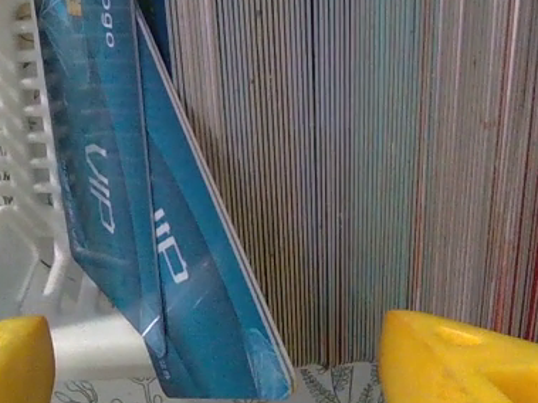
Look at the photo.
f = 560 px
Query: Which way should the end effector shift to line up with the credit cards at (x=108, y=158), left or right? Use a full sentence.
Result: In this image, the credit cards at (x=108, y=158) sits on the gripper's left.
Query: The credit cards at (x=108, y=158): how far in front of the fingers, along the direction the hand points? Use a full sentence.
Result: Only counting the approach direction, the credit cards at (x=108, y=158) is forward of the fingertip plane by 1.3 centimeters.
